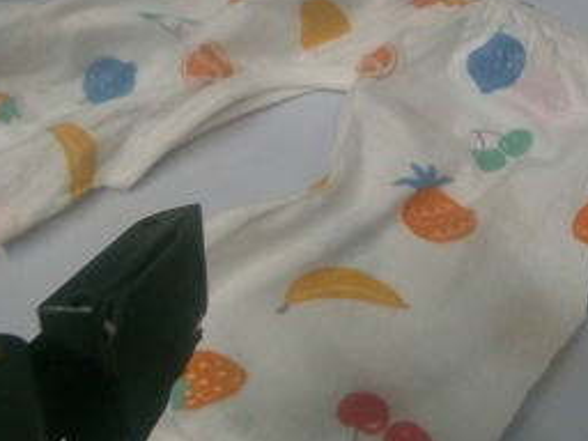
| closer to viewer the spot at (359,97) vs the spot at (143,258) | The spot at (143,258) |
| camera range to the spot at (242,171) | 22.9 centimeters |
| the spot at (3,267) vs the spot at (409,272) nearer | The spot at (409,272) |
